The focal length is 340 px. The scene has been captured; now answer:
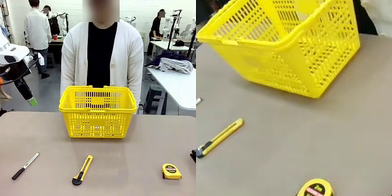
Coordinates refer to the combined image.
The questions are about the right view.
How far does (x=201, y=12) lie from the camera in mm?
2648

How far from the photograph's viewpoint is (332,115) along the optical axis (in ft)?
2.302

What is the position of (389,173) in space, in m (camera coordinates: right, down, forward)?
(0.162, 0.123, 0.545)

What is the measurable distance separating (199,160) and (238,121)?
0.447 ft

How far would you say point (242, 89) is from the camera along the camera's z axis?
0.925m

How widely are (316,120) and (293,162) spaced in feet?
0.353

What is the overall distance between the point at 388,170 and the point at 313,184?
13.1cm

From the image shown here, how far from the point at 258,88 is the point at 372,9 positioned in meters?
0.369

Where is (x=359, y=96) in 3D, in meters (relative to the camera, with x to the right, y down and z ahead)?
(0.137, -0.005, 0.703)

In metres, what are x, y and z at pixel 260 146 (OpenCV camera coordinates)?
(-0.072, 0.104, 0.731)

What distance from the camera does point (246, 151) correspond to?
2.425 ft

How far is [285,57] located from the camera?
651 millimetres

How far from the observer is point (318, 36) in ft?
2.221

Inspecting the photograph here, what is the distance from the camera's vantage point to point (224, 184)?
0.698 m

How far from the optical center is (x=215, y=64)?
1.114 metres

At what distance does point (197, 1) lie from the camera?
8.508 ft

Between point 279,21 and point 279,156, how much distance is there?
1.466 ft
